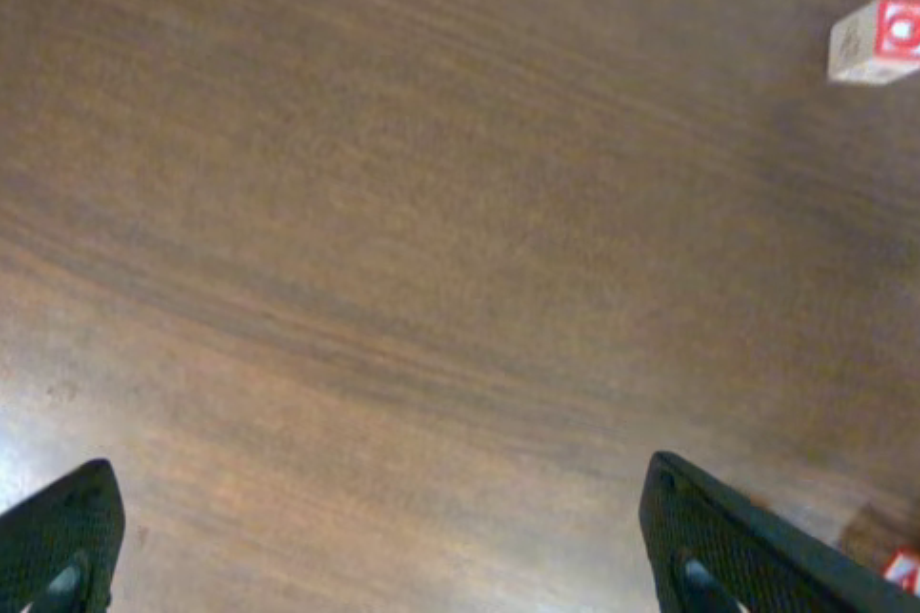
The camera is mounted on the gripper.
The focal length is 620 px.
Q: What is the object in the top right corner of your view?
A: A small toy block
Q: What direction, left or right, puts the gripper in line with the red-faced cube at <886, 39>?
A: Right.
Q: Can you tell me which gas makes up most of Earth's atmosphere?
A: Nitrogen
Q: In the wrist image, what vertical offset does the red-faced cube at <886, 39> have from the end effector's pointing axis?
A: Up 4 centimeters.
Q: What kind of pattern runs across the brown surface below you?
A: Streaky wood grain
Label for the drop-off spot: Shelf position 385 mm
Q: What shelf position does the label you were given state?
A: The label states a shelf position of 385 mm.
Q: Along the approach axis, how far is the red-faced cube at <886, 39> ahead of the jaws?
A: 24 centimeters.
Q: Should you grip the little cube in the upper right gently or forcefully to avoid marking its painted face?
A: Gently
